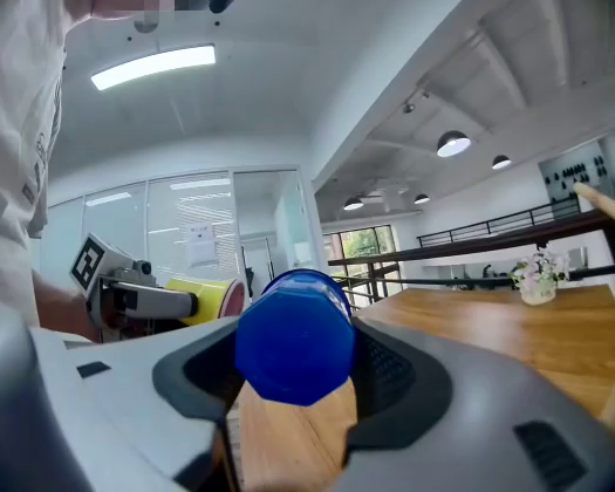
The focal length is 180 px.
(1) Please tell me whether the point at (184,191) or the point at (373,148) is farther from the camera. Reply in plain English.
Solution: Of the two, the point at (184,191) and the point at (373,148), the farther is the point at (373,148).
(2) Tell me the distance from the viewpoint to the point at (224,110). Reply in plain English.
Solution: In this image, the depth of the point at (224,110) is roughly 2.12 m.
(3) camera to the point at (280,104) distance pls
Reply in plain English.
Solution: From where the picture was taken, the point at (280,104) is about 2.36 m away.
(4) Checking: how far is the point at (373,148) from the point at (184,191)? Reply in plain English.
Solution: The straight-line distance between the point at (373,148) and the point at (184,191) is 4.49 m.
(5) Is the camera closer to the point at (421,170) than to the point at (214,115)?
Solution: no
